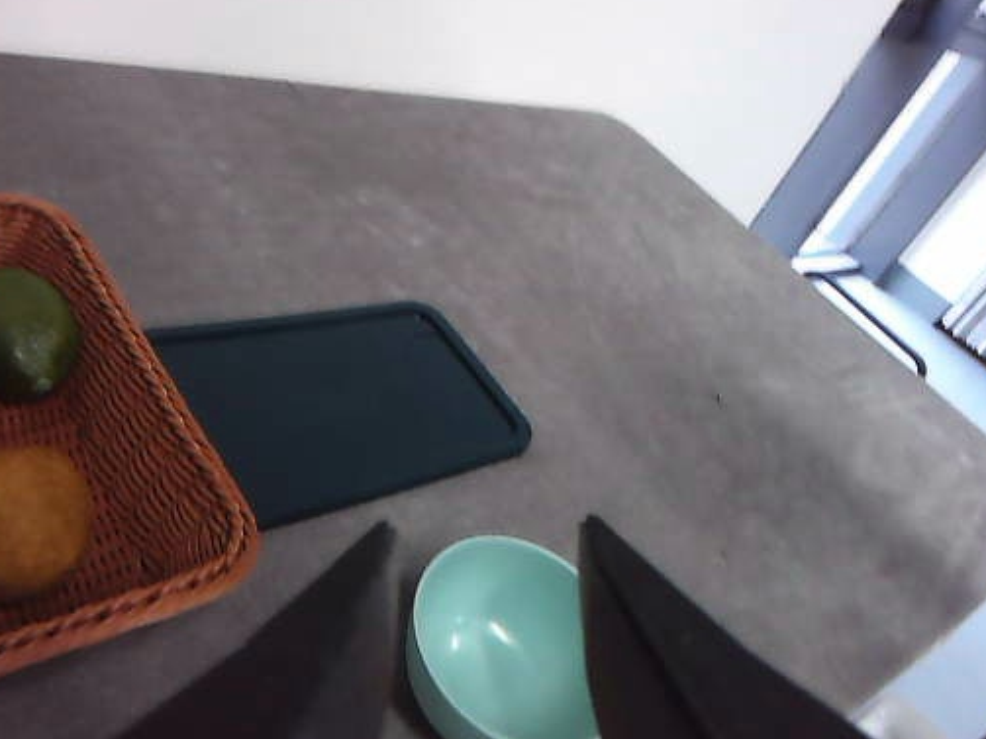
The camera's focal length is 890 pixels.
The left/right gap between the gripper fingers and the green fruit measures 9.6in left.
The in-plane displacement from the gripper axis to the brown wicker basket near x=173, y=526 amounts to 6.2in left and 6.8in down.
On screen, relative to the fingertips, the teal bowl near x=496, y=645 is lower.
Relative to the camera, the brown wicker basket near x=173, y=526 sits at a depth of 17.3in.
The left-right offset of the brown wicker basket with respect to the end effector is 6.2in left.
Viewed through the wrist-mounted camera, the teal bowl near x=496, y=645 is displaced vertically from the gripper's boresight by 10.6in down.
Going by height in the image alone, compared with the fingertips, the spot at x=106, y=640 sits lower.
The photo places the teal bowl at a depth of 19.7in.
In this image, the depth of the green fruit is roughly 18.1in.
